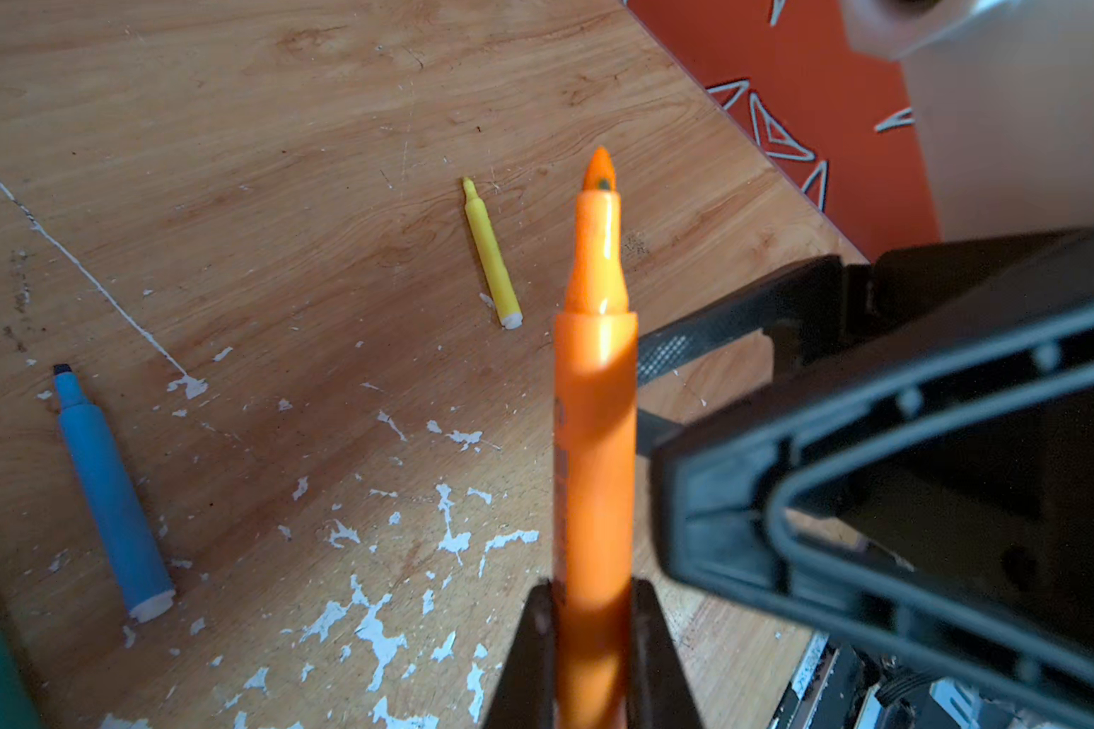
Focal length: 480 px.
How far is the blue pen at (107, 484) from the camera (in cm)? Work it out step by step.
Actual size ≈ 12.1 cm
Opposite edges: (63, 364), (156, 615)
Size in pixels = √((156 - 63)² + (615 - 364)²) = 268 px
Depth = focal length · actual size / size in pixels = 480 · 12.1 / 268 = 21.7 cm
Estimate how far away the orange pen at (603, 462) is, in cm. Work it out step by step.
Actual size ≈ 1.4 cm
Opposite edges: (554, 462), (633, 462)
Size in pixels = 633 - 554 = 79 px
Depth = focal length · actual size / size in pixels = 480 · 1.4 / 79 = 8.5 cm
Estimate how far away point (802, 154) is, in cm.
59.1
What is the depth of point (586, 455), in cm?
8.1
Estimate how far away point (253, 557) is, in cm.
23.0
